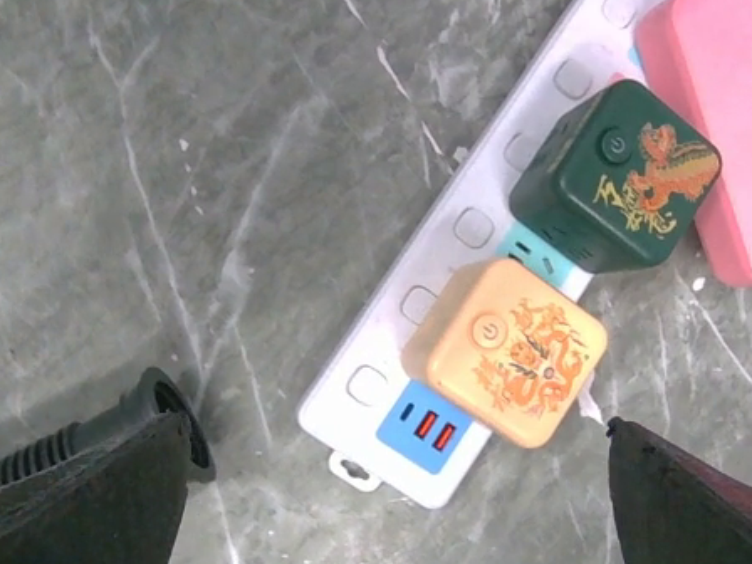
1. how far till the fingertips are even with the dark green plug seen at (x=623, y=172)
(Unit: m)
Roughly 0.143 m.
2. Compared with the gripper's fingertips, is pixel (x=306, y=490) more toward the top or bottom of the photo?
Bottom.
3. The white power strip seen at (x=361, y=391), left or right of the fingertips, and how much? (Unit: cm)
2.3 cm left.
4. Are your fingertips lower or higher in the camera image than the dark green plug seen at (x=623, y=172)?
Lower.
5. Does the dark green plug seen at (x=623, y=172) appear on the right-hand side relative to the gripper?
Yes.
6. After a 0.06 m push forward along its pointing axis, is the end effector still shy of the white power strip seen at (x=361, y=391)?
Yes.
